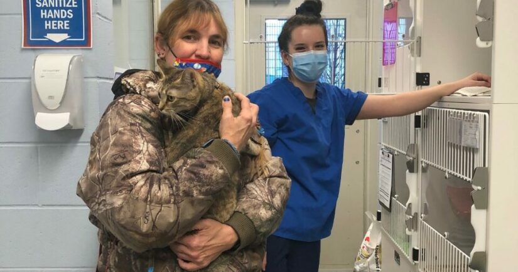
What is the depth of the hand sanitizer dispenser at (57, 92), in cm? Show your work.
Endpoints: (57, 53), (57, 130)
Actual size ≈ 23.7 cm
Apparent size = 130 - 53 = 77 px
Focal length ≈ 460 px
Distance from the camera = focal length · actual size / apparent size = 460 · 23.7 / 77 = 141.6 cm
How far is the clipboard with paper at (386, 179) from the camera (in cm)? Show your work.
Endpoints: (385, 148), (383, 206)
Actual size ≈ 26.8 cm
Apparent size = √((385 - 383)² + (206 - 148)²) = 58 px
Distance from the camera = focal length · actual size / apparent size = 460 · 26.8 / 58 = 212.6 cm
